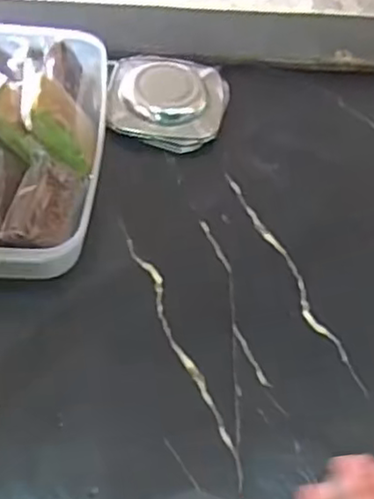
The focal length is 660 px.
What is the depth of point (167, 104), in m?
0.627
